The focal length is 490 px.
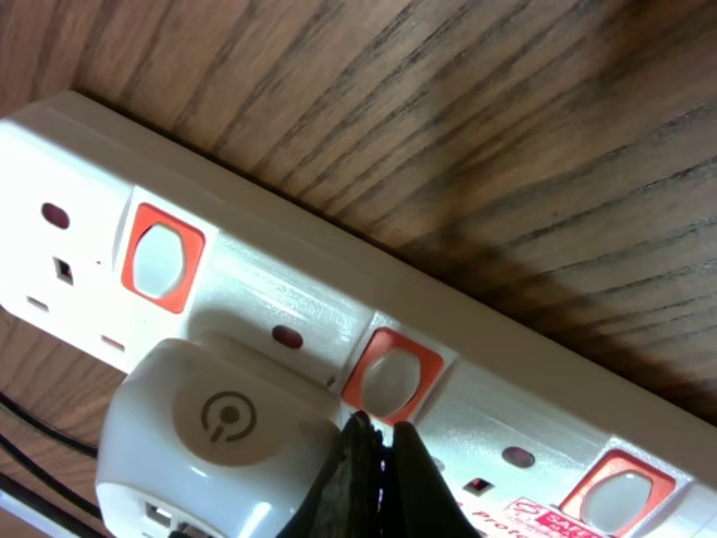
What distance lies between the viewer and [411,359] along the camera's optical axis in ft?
0.314

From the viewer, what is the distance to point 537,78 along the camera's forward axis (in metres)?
0.075

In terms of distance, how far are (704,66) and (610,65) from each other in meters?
0.013

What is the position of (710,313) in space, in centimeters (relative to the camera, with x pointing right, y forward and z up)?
(6.8, 8.9, -0.9)

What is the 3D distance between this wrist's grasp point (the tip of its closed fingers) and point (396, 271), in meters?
0.035

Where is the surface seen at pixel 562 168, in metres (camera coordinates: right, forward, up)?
(0.036, 0.083, 0.018)

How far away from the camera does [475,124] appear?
0.084 metres

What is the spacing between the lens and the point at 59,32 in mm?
105

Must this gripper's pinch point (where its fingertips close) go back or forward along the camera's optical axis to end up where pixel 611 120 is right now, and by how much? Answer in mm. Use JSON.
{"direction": "back", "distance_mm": 20}

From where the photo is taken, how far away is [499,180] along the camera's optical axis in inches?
3.47

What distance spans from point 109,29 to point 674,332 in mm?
130

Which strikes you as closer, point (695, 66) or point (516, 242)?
point (695, 66)

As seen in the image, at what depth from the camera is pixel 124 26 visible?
0.098 metres

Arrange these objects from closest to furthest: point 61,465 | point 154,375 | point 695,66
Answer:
1. point 695,66
2. point 154,375
3. point 61,465

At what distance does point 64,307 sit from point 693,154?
0.137m

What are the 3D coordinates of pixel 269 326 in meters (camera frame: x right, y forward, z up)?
(-0.018, 0.101, -0.012)

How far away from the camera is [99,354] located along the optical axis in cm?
13.1

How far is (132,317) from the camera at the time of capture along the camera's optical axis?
0.377 ft

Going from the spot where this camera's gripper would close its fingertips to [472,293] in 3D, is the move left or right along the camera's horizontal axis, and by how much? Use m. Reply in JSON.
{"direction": "right", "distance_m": 0.020}

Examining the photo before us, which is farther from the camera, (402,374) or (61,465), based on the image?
(61,465)

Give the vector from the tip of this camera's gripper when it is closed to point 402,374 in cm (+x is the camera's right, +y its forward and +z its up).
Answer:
(0.3, 0.3, 1.3)

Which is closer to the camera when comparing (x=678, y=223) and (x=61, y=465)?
(x=678, y=223)

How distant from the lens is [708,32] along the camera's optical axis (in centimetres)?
6.3

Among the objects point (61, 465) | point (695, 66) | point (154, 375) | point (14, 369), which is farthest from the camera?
point (61, 465)

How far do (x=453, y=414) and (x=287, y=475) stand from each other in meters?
0.036

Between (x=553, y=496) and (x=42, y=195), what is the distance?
125 millimetres

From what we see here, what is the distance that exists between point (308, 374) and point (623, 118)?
7.6cm
